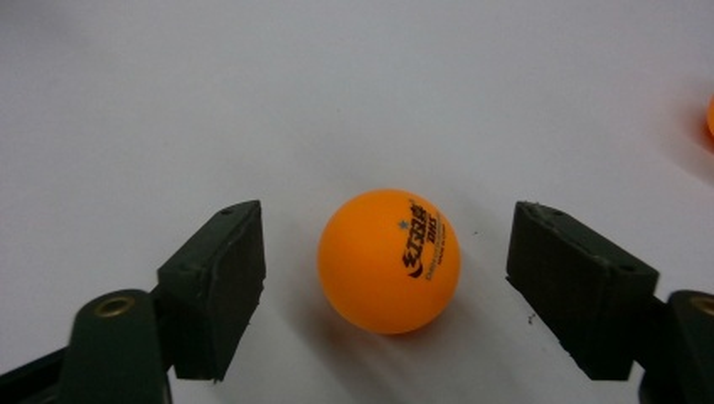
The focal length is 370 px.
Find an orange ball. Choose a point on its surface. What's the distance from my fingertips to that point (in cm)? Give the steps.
Where the fingertips would meet: at (385, 222), depth ≈ 11.2 cm
Orange ball: at (388, 260), depth ≈ 8.6 cm
Forward = object depth - fingertip depth = 8.6 - 11.2 = -2.6 cm
Right of the fingertips ≈ -0.1 cm
Down from the fingertips ≈ 0.7 cm
Straight-line distance = sqrt(forward^2 + right^2 + down^2) = sqrt((-2.6)^2 + (-0.1)^2 + 0.7^2) = 2.7 cm
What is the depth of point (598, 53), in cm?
17.9
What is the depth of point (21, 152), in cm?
14.1
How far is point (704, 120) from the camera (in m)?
0.162
